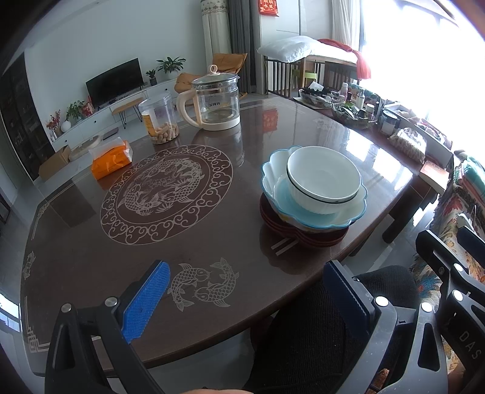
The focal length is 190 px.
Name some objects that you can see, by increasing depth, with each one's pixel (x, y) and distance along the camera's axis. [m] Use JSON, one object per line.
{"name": "white bowl", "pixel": [322, 174], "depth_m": 0.279}
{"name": "dark red plate", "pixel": [270, 218], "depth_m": 0.279}
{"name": "white bowl", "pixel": [275, 182], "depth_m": 0.285}
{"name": "orange tissue pack", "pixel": [108, 157], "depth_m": 0.460}
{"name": "clear plastic jar", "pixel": [157, 112], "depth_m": 0.486}
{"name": "glass kettle", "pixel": [215, 95], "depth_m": 0.497}
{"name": "brown leather chair", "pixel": [233, 63], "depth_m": 1.799}
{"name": "wooden stool", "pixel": [120, 110], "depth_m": 1.858}
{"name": "green potted plant", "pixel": [151, 73], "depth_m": 1.973}
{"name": "green potted plant", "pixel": [171, 67], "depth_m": 2.025}

